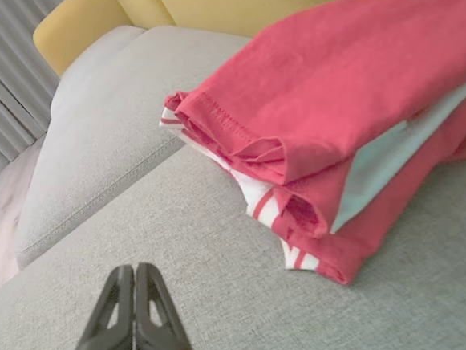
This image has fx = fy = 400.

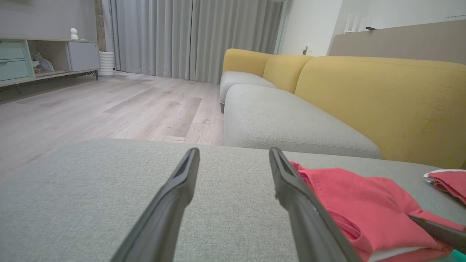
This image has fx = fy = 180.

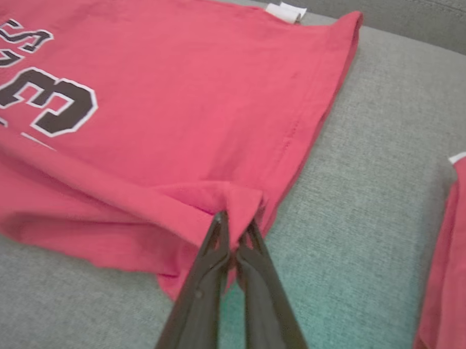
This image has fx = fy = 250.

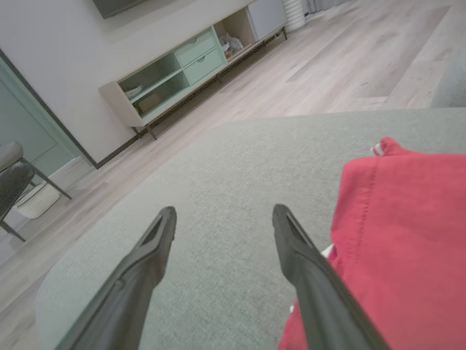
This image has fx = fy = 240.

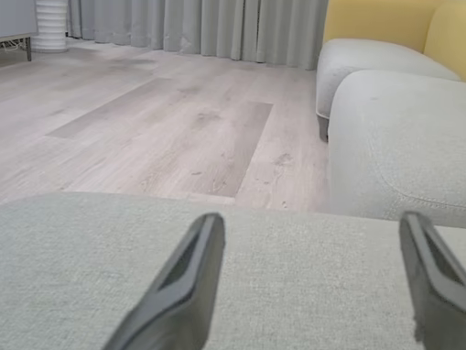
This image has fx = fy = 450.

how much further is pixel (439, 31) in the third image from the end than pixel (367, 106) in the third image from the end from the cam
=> The offset in depth of pixel (439, 31) in the third image from the end relative to pixel (367, 106) in the third image from the end is 12.3 centimetres.
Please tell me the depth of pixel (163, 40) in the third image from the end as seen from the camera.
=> Pixel (163, 40) in the third image from the end sits 20.8 centimetres from the camera.
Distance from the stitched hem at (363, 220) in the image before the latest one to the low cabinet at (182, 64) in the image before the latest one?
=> Going straight from the low cabinet at (182, 64) in the image before the latest one to the stitched hem at (363, 220) in the image before the latest one covers 212.4 centimetres.
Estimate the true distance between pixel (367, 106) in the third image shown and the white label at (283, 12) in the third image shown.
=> The distance of pixel (367, 106) in the third image shown from the white label at (283, 12) in the third image shown is about 11.0 centimetres.
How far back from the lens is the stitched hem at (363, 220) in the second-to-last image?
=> The stitched hem at (363, 220) in the second-to-last image sits 13.0 centimetres from the camera.
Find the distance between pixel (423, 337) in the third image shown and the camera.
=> The depth of pixel (423, 337) in the third image shown is 10.1 centimetres.
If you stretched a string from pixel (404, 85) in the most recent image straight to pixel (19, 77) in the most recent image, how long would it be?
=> Measured point to point, pixel (404, 85) in the most recent image and pixel (19, 77) in the most recent image are 201.3 centimetres apart.
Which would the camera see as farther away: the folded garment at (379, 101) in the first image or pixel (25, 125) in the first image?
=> Comparing the folded garment at (379, 101) in the first image with pixel (25, 125) in the first image, the object at greater depth is pixel (25, 125) in the first image.
